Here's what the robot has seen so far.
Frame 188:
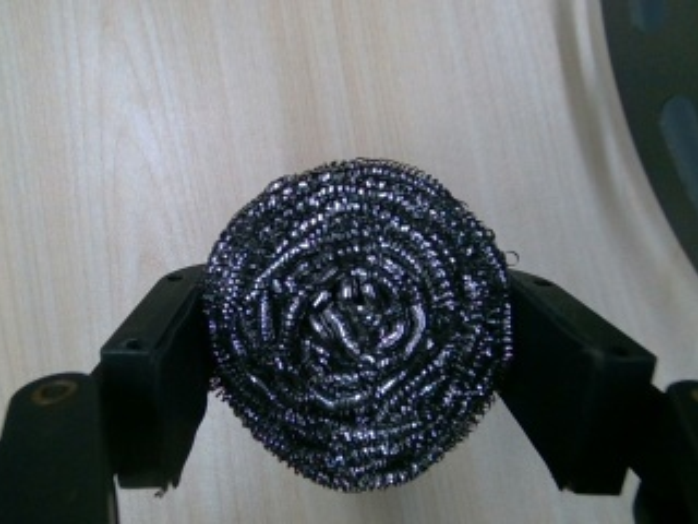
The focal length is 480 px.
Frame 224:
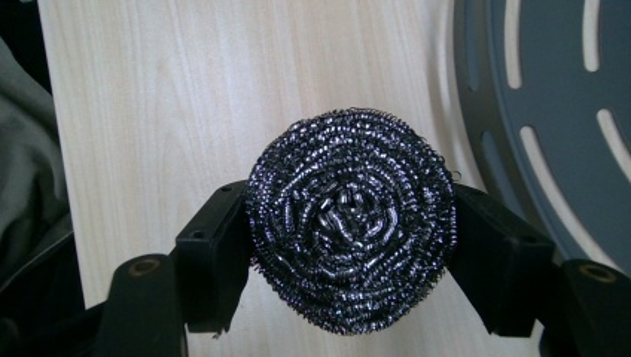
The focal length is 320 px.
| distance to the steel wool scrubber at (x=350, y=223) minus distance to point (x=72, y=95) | -123 millimetres. |
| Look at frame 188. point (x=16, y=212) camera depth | 156 millimetres. |
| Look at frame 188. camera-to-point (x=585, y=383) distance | 68 millimetres. |
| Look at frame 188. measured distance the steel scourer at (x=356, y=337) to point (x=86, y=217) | 131 millimetres. |
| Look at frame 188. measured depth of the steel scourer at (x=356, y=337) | 69 millimetres. |
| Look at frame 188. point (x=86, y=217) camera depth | 157 millimetres. |
